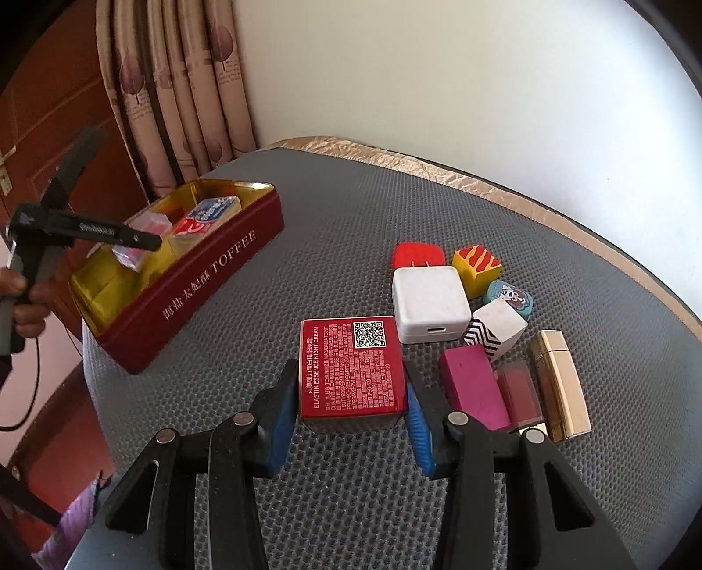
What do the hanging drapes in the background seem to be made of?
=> Fabric
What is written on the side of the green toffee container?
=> The container is dark red, not green; it says "TOFFEE" with Chinese characters.
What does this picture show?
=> A gripper's two black jaws are around a red box over a grey textured surface with various small objects and an open toffee container, while a hand holds another device at the left.
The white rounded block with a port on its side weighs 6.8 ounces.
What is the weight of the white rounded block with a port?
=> 6.8 ounces
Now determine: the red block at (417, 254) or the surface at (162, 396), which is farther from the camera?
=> The red block at (417, 254)
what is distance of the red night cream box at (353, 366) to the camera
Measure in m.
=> About 0.105 m
